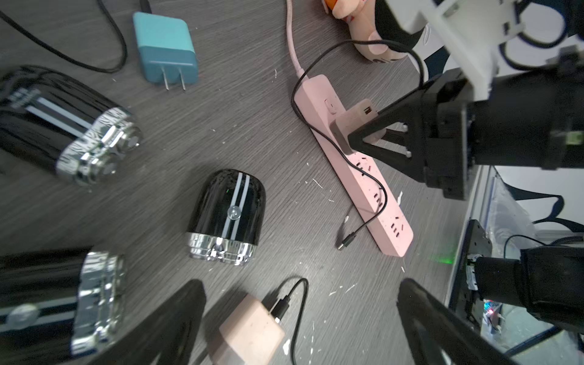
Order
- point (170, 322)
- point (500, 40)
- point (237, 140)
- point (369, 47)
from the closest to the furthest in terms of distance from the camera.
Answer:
point (170, 322)
point (500, 40)
point (237, 140)
point (369, 47)

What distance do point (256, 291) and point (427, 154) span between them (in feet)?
0.573

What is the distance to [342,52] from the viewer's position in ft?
1.088

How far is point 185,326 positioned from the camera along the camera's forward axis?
7.7cm

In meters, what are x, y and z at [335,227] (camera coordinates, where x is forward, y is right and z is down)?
(0.245, 0.046, 0.058)

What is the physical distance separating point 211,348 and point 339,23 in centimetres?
42.8

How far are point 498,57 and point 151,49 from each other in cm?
24.5

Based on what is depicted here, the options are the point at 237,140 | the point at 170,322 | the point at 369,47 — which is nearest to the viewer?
the point at 170,322

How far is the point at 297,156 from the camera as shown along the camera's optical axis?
0.241m

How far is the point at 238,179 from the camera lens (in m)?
0.170

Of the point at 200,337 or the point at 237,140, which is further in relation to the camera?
the point at 237,140

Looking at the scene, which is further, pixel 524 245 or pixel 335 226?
pixel 524 245

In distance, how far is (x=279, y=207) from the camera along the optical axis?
0.216 meters

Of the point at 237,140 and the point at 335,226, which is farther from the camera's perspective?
the point at 335,226

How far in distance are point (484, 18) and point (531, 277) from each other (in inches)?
13.37

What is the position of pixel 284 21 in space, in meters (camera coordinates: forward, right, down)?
(0.282, -0.018, -0.200)

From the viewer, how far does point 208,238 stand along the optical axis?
14.7 centimetres

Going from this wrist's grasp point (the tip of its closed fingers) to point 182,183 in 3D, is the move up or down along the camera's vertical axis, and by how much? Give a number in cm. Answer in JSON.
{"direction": "up", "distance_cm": 4.4}

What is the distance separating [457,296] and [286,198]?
0.316 metres

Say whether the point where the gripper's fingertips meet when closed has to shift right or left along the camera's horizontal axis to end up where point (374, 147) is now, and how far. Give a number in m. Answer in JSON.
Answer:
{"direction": "right", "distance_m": 0.070}

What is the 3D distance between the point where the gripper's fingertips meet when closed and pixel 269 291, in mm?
112

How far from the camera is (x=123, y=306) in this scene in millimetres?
132

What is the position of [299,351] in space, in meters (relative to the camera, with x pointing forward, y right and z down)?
(0.192, 0.002, 0.155)

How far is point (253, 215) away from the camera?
16.9 cm

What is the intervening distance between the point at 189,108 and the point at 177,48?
0.046 metres

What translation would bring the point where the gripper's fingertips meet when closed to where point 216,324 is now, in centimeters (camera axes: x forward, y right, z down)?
(7.0, -6.6, 6.2)

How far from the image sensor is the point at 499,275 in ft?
1.011
